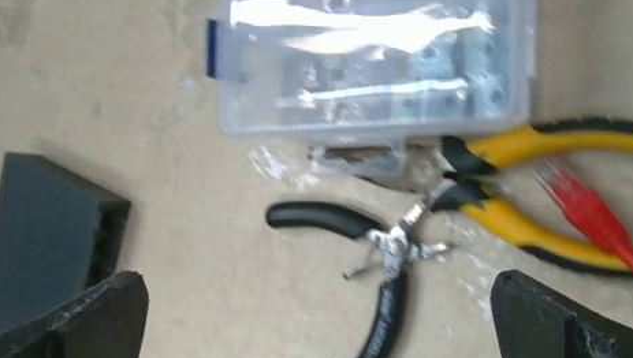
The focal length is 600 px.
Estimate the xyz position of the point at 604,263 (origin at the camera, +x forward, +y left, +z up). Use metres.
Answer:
(0.211, -0.105, -0.031)

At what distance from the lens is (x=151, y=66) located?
1.174ft

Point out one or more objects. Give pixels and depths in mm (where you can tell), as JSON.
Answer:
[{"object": "clear organiser box", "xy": [371, 7]}, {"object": "small black pliers", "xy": [387, 294], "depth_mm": 258}]

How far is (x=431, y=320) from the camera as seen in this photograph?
0.259 metres

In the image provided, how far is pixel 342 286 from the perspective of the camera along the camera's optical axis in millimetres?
284

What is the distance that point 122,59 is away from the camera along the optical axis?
371 millimetres

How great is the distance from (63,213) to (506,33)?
27.3 cm

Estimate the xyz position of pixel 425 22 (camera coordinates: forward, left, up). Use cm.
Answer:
(22.4, -4.1, 5.8)

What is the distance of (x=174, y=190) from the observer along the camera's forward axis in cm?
34.4

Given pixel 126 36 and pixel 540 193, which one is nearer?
pixel 540 193

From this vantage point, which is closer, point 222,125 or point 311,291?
point 222,125

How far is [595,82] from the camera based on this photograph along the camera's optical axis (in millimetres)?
229

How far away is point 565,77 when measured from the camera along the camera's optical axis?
9.26 inches

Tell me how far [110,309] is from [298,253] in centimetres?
18.0

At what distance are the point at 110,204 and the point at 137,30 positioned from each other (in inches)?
4.17

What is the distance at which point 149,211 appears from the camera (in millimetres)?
354

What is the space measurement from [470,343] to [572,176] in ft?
0.268

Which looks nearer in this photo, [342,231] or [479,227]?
[479,227]
